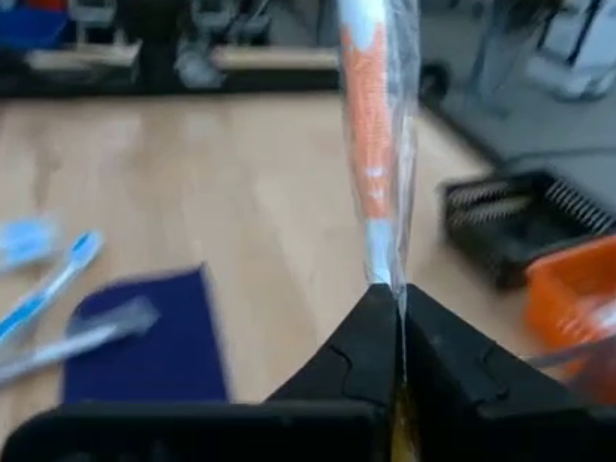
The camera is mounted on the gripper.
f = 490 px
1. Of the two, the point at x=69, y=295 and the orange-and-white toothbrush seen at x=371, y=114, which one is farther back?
the point at x=69, y=295
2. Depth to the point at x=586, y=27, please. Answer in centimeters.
304.0 cm
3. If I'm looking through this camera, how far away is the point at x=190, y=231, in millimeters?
437 mm
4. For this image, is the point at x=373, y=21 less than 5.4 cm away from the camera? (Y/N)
N
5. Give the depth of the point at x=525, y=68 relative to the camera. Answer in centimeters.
352.9 cm
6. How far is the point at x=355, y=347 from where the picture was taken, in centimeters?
7.4 cm
